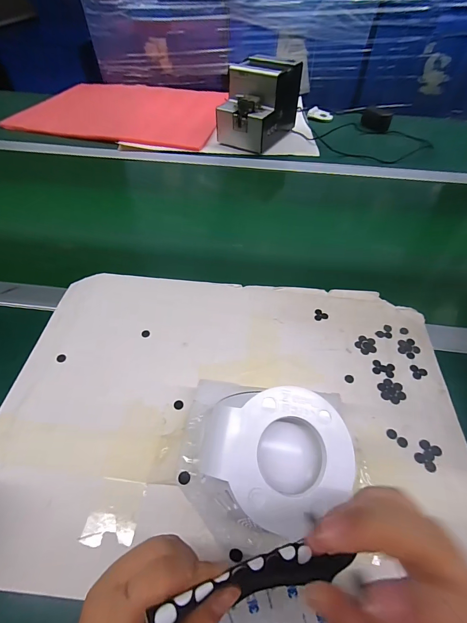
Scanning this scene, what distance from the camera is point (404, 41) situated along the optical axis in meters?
0.86

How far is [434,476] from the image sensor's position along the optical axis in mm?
298

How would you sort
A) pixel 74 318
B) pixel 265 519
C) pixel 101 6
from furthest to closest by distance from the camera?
pixel 101 6 → pixel 74 318 → pixel 265 519

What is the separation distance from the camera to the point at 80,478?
295 millimetres

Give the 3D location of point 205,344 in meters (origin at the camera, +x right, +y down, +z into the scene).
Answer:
(-0.035, 0.041, 0.388)

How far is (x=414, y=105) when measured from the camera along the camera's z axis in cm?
98.5

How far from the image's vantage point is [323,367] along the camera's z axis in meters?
0.37

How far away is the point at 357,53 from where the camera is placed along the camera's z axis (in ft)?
2.91

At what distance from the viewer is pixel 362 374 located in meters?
0.37

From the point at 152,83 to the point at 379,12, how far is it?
67.1cm

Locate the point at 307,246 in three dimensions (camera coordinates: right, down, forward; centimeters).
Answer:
(35.4, -31.4, 148.6)

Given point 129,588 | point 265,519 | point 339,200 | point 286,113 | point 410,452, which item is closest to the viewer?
point 129,588

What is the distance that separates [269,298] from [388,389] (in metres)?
0.18

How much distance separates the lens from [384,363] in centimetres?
37.8

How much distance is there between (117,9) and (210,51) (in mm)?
273

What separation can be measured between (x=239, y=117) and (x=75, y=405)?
0.67 metres

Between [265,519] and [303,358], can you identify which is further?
[303,358]

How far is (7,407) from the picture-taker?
0.33 meters

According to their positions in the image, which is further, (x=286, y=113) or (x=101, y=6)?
(x=101, y=6)

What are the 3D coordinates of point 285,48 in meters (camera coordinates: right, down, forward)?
(0.152, -0.770, 0.906)

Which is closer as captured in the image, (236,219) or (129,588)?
(129,588)

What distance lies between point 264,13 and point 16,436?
116.0cm

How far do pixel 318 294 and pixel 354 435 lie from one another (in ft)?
0.63
